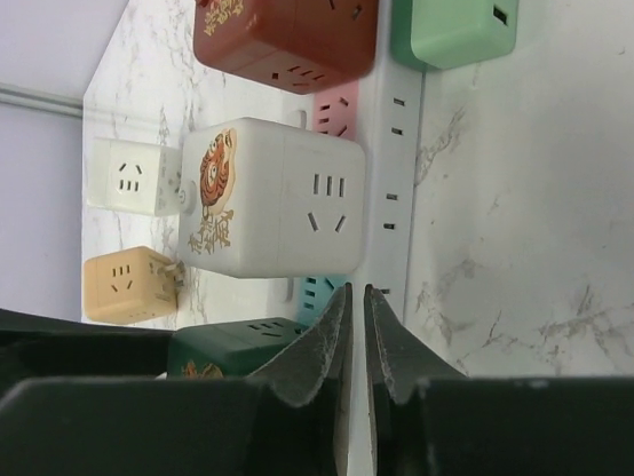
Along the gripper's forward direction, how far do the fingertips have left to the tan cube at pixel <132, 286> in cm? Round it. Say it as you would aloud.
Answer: thirteen centimetres
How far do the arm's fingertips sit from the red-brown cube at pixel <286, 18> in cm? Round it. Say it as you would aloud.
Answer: ten centimetres
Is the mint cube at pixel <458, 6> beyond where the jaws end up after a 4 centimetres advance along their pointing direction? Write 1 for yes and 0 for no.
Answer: 1
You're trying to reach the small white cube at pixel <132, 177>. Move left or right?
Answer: left
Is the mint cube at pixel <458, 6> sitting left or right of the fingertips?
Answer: right
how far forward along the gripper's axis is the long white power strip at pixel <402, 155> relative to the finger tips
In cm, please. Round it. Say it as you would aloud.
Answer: eight centimetres
